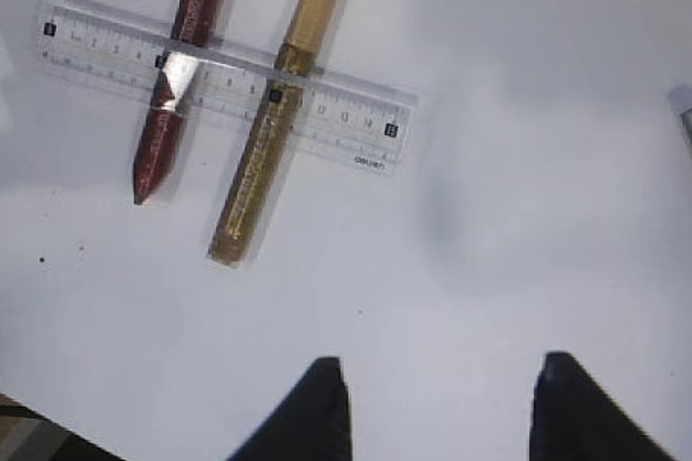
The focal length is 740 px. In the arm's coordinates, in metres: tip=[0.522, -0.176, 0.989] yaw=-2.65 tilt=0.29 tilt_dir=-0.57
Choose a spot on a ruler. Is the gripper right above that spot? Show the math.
Ruler: pixel (228, 85)
Spot straight below the gripper: (492, 199)
Offset right in the image ≈ -0.112 m
Offset up in the image ≈ 0.047 m
Image right, in the arm's axes = (cos(yaw), sin(yaw)) = (cos(-2.65), sin(-2.65)) = (-0.882, -0.472)
Image up, in the arm's axes = (-sin(yaw), cos(yaw)) = (0.472, -0.882)
Move = offset right × image right + offset up × image up = -0.112 × (-0.882, -0.472) + 0.047 × (0.472, -0.882) = (0.121, 0.011) m
Goal = tip + move = (0.522, -0.176) + (0.121, 0.011) = (0.643, -0.165) m
Distance to move = √(0.121² + 0.011²) = 0.121 m
Lined up (within 0.02 m)? 0.121 ≥ 0.02, so no
